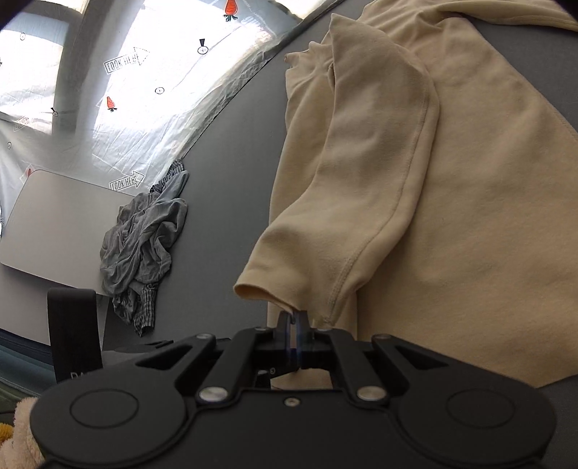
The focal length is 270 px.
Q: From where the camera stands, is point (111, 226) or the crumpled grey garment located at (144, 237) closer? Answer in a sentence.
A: Comparing point (111, 226) with the crumpled grey garment located at (144, 237), the nearer to the camera is the crumpled grey garment located at (144, 237).
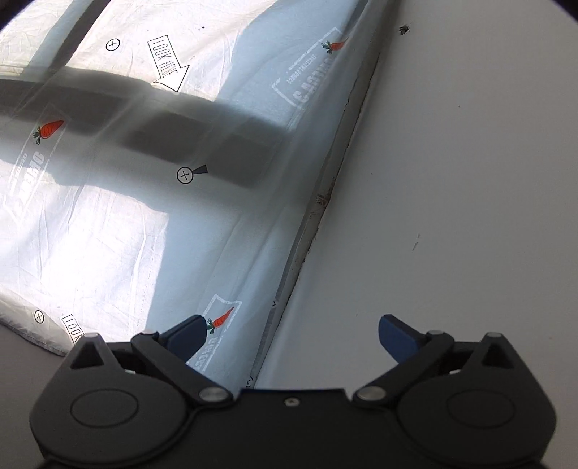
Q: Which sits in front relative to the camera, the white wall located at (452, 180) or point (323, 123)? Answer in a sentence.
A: From the camera's viewpoint, the closer of the white wall located at (452, 180) and point (323, 123) is the white wall located at (452, 180).
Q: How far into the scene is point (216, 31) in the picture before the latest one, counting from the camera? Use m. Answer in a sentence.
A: The distance between the lens and point (216, 31) in the picture before the latest one is 0.456 metres.
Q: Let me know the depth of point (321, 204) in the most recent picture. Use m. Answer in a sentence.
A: As far as I can tell, point (321, 204) in the most recent picture is 0.478 metres from the camera.
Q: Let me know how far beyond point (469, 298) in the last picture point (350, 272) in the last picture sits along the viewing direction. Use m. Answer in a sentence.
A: Along the optical axis, point (350, 272) in the last picture is offset behind point (469, 298) in the last picture by 0.178 metres.
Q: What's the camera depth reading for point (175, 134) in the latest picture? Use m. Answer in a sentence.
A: Measured from the camera, point (175, 134) in the latest picture is 0.370 metres away.
